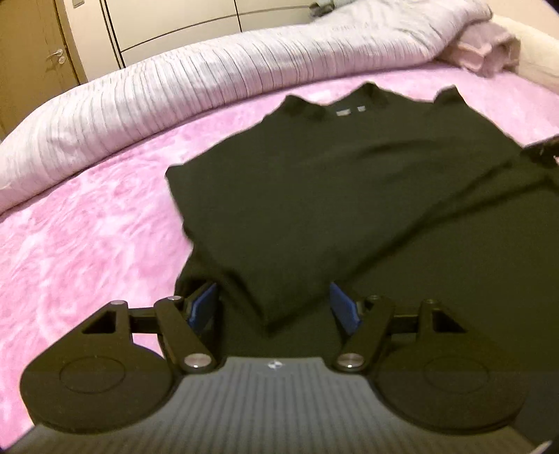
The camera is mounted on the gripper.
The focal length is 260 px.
Estimate the distance between the camera and the point at (189, 251). In metres, please. Return JSON.
Answer:
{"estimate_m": 0.212}
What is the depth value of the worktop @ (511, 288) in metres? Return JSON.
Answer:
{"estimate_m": null}
What distance is the black T-shirt @ (349, 196) from the camera at in metres? Return JSON.
Answer:
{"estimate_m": 0.208}
Measure how far the rolled grey striped duvet @ (210, 91) and the point at (373, 63) are from each other. In metres, please. Return JSON.
Answer:
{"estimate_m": 0.379}
